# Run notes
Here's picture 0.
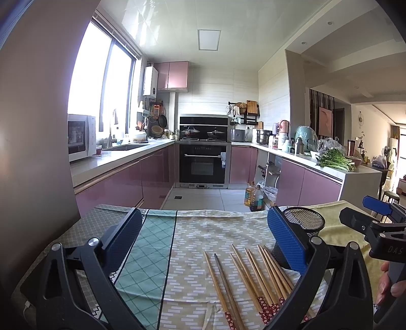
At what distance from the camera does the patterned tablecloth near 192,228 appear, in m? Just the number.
0.36
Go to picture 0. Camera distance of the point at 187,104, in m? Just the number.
2.87
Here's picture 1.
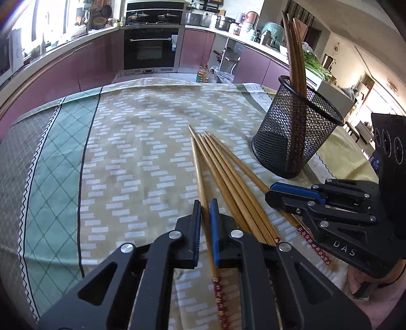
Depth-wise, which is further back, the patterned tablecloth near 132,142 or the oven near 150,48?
oven
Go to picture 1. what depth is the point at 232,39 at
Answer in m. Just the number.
1.20
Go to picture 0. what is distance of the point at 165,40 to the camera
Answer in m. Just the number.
1.67
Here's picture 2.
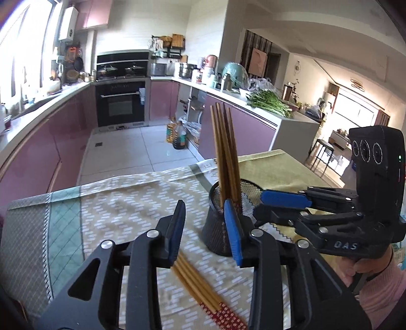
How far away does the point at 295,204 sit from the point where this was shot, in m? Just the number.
0.14
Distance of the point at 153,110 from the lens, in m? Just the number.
2.25
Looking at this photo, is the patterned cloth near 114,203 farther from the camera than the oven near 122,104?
No
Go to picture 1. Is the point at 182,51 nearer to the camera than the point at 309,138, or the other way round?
point at 309,138
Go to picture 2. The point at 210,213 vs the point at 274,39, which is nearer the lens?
point at 210,213
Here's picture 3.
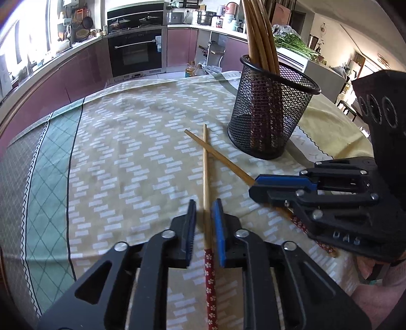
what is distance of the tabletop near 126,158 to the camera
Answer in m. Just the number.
0.16
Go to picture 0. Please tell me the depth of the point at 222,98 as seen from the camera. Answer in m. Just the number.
2.86
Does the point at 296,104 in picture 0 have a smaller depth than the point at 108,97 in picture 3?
No
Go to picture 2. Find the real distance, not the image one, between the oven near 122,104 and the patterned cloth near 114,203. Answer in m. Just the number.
2.19
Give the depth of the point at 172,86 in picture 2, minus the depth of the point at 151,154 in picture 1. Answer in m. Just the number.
1.96
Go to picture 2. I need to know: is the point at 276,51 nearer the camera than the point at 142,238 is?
No
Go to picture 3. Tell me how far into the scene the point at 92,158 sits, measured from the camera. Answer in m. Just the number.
0.15
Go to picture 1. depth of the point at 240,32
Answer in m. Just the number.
1.29
